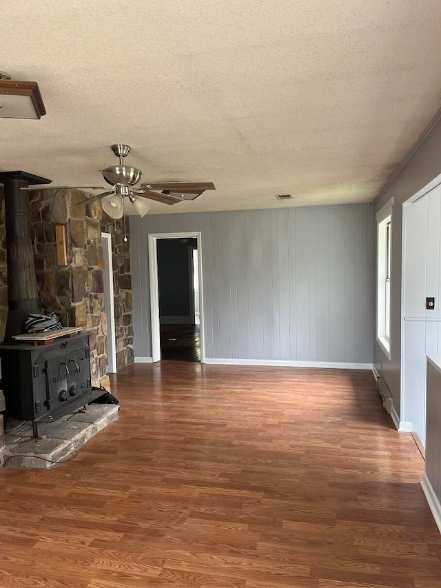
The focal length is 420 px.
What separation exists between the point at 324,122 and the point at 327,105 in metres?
0.26

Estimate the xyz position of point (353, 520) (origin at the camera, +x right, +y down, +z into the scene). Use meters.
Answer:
(0.77, 1.32, 2.43)

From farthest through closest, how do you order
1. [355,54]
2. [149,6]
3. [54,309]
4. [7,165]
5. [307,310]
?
[307,310]
[54,309]
[7,165]
[355,54]
[149,6]

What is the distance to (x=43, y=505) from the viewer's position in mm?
2670

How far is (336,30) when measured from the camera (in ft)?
4.88

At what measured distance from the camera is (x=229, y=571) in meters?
2.05

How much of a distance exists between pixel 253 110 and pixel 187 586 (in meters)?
2.39

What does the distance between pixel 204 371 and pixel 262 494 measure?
327 centimetres

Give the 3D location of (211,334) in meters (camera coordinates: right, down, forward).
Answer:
(-0.14, 0.62, 6.40)

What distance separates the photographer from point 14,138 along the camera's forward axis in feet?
8.66

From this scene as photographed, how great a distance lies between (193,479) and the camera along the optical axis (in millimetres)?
2953

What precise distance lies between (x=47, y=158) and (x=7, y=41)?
174 centimetres

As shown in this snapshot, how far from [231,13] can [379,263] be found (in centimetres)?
446

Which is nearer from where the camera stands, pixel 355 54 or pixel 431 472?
pixel 355 54

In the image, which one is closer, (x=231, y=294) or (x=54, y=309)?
(x=54, y=309)

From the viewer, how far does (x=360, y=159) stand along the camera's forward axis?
3.36m

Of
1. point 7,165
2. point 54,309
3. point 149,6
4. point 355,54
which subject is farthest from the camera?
point 54,309

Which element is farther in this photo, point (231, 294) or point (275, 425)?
point (231, 294)

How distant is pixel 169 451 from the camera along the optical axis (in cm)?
341

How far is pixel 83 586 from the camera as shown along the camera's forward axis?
1.97 metres

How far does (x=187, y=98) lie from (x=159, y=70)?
0.32m

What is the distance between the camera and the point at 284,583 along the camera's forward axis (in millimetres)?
1960

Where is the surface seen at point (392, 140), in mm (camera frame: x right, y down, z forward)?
(1164, -1040, 2830)
